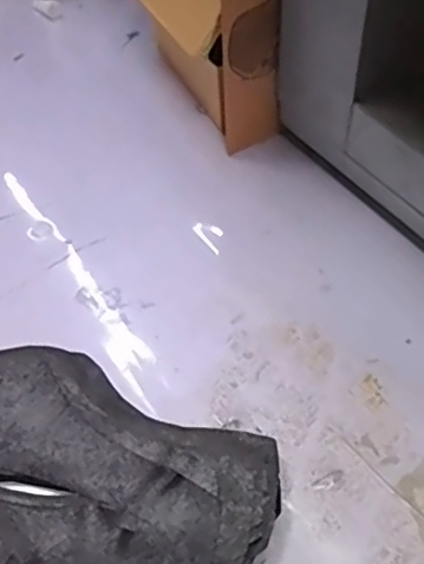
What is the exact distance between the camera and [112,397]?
0.469m

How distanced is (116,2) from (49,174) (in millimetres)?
303

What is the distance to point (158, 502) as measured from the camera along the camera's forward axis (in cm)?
40.7

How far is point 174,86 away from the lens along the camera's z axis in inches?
28.45

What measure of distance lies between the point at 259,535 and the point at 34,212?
347 millimetres

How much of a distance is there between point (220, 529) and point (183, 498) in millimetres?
29

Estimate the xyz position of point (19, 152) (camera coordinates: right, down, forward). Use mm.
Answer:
(-187, -124, 670)

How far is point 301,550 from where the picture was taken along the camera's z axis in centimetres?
39.9

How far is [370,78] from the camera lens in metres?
0.523

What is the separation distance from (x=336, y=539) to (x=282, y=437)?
7.5 centimetres

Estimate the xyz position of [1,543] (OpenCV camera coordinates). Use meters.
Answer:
(-0.124, 0.155, 0.392)

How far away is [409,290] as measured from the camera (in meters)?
0.537

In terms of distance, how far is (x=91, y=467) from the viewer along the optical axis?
425 mm

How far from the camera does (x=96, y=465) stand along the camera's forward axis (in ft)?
1.396

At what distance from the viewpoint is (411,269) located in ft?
1.825

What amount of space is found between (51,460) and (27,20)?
585 millimetres

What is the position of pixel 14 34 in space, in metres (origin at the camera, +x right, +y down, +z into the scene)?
(-0.227, -0.281, 0.800)

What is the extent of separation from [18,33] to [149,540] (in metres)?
0.627
